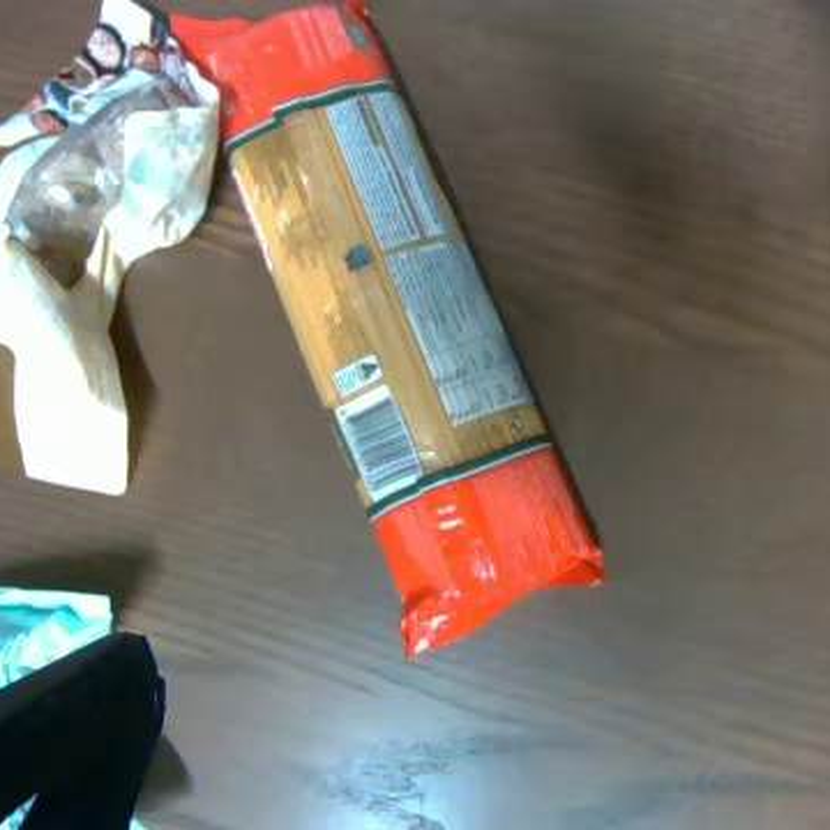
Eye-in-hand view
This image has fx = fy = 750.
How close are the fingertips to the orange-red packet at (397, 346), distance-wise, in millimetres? 236 millimetres
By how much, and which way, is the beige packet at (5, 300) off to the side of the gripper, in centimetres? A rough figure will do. left by 20 centimetres
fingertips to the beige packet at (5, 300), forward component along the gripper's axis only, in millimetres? 214 millimetres
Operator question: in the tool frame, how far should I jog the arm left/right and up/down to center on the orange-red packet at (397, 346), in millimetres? left by 50 millimetres, then down by 41 millimetres
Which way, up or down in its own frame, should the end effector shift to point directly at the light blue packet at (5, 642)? down
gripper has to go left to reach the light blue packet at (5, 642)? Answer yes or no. yes
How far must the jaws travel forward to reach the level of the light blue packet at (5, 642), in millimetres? 145 millimetres
